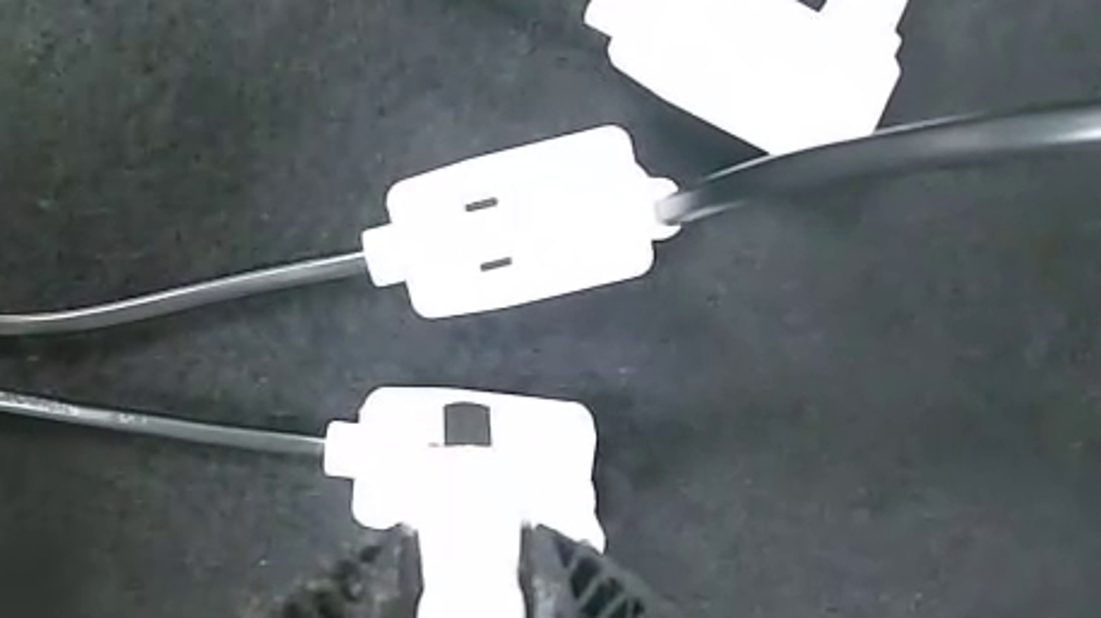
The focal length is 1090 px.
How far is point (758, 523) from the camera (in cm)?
24.4
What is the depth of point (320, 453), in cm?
23.9
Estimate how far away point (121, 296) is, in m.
0.232
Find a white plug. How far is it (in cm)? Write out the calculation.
Pixel: (542, 220)
Edge pixels: (503, 153), (537, 298)
Size in pixels = √((537 − 503)² + (298 − 153)²) = 149 px
Actual size ≈ 2.8 cm
Depth = focal length × actual size / size in pixels = 1090 × 2.8 / 149 = 20.5 cm
